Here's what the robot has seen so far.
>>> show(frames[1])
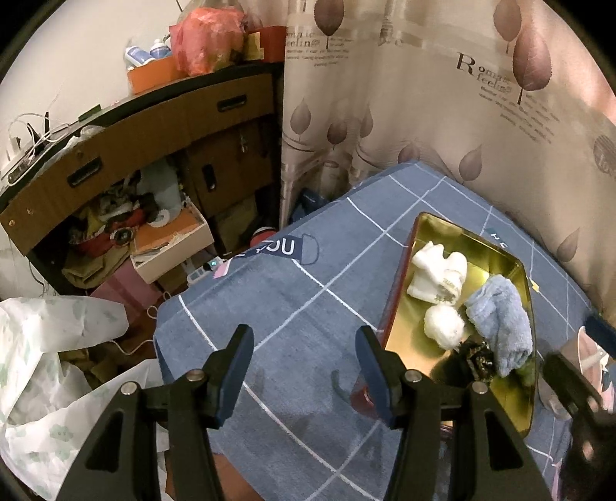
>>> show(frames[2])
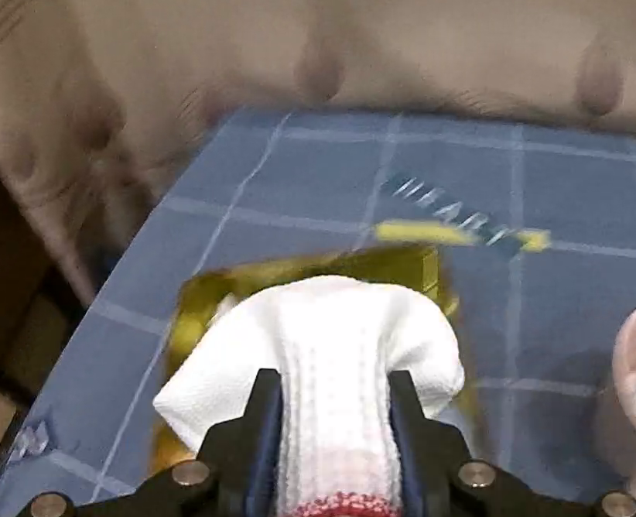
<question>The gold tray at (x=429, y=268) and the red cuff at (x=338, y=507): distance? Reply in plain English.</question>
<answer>About 22.2 centimetres, straight-line.</answer>
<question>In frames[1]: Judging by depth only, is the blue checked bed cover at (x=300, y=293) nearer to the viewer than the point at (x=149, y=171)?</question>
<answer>Yes</answer>
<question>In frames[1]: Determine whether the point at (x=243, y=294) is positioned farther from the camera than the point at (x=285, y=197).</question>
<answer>No</answer>
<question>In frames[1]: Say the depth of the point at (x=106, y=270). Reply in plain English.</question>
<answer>It's 57.6 centimetres away.</answer>
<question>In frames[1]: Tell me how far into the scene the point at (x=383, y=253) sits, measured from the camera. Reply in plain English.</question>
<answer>It's 28.2 centimetres away.</answer>
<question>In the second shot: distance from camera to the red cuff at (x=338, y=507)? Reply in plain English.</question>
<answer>Roughly 8.6 centimetres from the viewpoint.</answer>
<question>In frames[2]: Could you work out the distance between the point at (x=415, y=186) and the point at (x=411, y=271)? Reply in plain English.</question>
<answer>Around 13.2 centimetres.</answer>
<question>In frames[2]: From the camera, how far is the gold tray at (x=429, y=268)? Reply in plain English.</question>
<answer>I'd estimate 29.4 centimetres.</answer>
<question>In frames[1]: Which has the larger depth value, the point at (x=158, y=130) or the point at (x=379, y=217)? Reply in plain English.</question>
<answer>I'd go with the point at (x=158, y=130).</answer>
